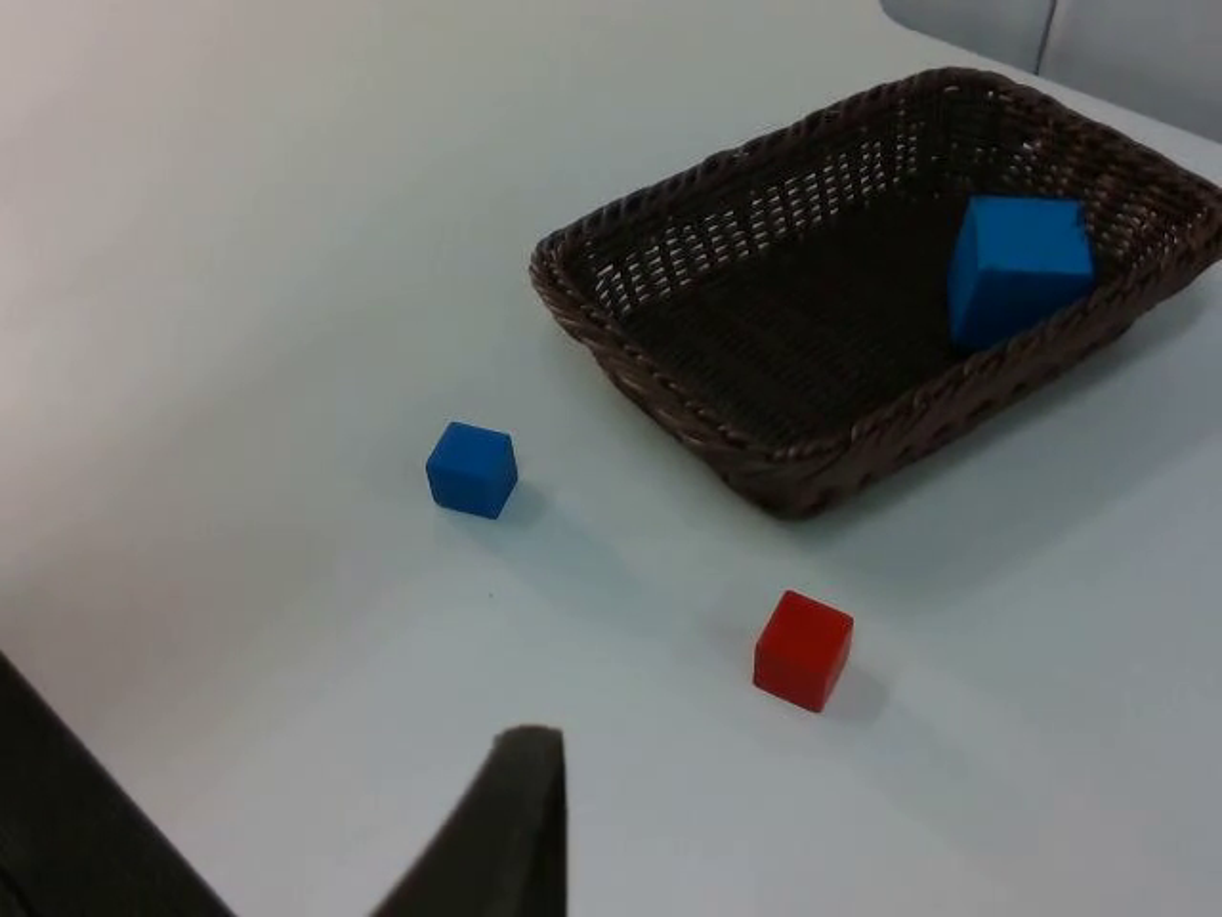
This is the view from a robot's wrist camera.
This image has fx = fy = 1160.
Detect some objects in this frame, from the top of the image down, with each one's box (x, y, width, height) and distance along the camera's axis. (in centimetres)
1. dark brown wicker basket: [531, 69, 691, 449], 58.4 cm
2. blue cube: [949, 197, 145, 153], 51.7 cm
3. blue cube: [426, 422, 91, 98], 49.4 cm
4. red cube: [754, 590, 99, 123], 42.7 cm

